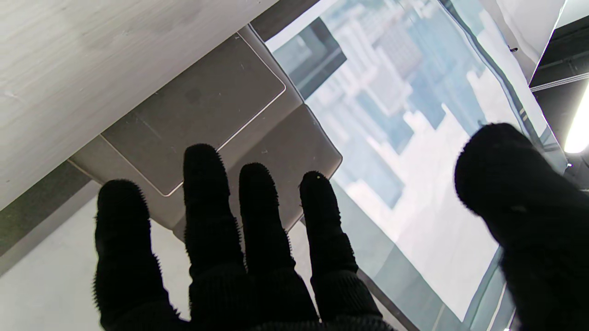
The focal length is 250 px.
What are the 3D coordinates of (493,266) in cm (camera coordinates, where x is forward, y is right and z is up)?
(80.3, 65.4, -32.3)

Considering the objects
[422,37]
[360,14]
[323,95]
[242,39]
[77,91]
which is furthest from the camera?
[422,37]

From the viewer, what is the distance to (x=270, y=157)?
535 millimetres

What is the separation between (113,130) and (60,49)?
0.25 meters

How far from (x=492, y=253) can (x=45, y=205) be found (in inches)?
45.05

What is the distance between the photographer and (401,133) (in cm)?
69.3

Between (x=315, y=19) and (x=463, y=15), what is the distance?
0.61 meters

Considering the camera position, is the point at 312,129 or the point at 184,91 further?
the point at 312,129

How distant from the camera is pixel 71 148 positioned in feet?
1.17

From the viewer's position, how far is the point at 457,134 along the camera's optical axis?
793 mm

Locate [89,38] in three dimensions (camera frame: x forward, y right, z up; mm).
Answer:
(216, -176, 111)

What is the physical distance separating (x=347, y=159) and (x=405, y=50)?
1.294 ft

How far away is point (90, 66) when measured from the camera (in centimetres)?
24.8

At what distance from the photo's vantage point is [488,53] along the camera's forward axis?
3.002ft

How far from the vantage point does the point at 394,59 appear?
707 millimetres

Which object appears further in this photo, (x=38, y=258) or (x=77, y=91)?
(x=38, y=258)

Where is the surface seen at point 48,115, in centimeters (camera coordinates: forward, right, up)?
(25.8, -25.2, 5.4)

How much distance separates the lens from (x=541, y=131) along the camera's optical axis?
1047mm

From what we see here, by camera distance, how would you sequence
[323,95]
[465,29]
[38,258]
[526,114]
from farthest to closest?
[526,114]
[465,29]
[323,95]
[38,258]

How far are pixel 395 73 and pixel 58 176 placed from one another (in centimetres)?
78.6

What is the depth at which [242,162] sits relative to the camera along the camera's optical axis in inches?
20.09

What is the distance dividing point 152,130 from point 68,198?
0.17m

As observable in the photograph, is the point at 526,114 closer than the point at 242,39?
No
